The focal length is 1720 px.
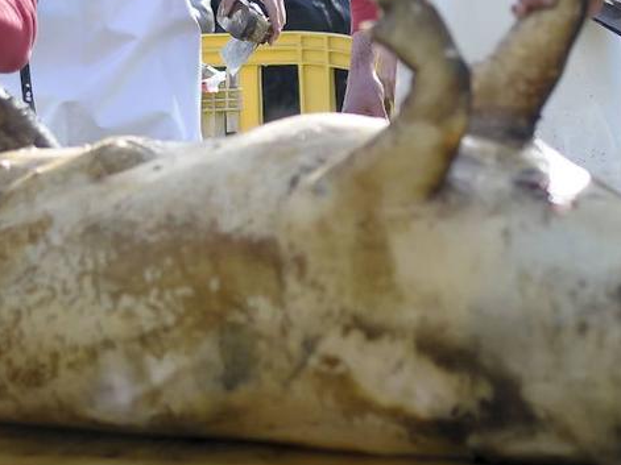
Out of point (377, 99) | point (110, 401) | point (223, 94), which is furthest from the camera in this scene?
point (223, 94)

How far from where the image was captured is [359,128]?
3005mm

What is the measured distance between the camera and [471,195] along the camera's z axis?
2780 mm

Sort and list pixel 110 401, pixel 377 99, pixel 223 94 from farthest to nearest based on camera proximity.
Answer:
pixel 223 94, pixel 377 99, pixel 110 401

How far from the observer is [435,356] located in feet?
9.10

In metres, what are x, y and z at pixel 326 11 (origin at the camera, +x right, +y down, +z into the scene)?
(0.07, -0.98, 7.60)

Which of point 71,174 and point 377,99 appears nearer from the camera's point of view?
point 71,174

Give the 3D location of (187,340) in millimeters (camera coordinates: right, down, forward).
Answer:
(-206, 181, 2910)

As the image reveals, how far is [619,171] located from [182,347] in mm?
1528

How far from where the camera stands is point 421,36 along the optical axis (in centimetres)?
266

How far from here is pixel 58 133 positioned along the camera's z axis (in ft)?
16.1

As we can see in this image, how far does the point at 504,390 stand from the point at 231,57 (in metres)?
2.90

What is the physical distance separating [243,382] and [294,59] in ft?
13.4

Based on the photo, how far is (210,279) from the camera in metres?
2.88

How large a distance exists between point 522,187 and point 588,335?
0.27 metres

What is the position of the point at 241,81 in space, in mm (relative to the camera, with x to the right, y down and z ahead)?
(-281, -621, 7011)

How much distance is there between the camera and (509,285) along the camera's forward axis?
2720 mm

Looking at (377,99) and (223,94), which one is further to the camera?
(223,94)

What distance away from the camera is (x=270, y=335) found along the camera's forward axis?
2.85m

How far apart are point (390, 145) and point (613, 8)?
161 centimetres

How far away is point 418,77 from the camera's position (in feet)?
8.78

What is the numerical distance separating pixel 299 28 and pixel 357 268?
4767mm
